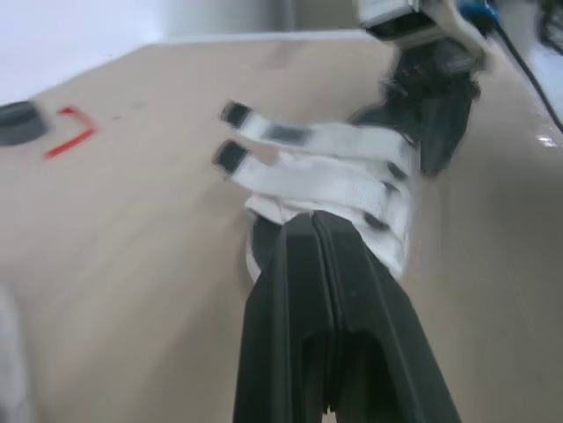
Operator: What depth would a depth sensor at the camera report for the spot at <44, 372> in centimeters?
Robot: 18.4 cm
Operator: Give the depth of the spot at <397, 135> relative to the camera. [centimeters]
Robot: 22.3 cm
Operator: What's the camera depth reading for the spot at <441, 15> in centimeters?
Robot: 21.3 cm
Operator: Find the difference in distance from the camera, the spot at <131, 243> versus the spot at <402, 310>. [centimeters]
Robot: 20.5 cm
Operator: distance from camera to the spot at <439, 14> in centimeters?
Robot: 21.3 cm
